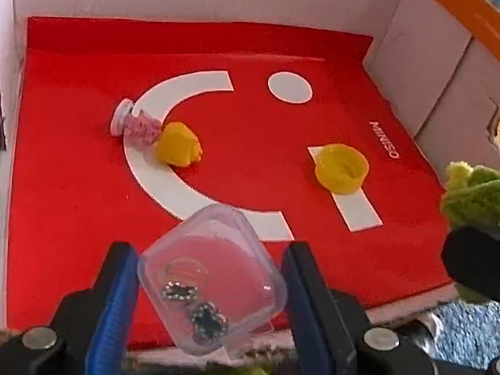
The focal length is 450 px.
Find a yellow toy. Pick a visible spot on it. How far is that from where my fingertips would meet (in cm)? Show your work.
Where the fingertips would meet: pixel (209, 257), depth ≈ 13.1 cm
Yellow toy: pixel (177, 145), depth ≈ 23.2 cm
Ahead = object depth - fingertip depth = 23.2 - 13.1 = 10.1 cm
Right of the fingertips ≈ -1.6 cm
Down from the fingertips ≈ -3.2 cm
Distance = √(ahead² + right² + down²) = √(10.1² + (-1.6)² + (-3.2)²) = 10.7 cm
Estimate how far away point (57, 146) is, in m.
0.23
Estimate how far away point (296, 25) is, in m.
0.32
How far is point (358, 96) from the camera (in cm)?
32.1
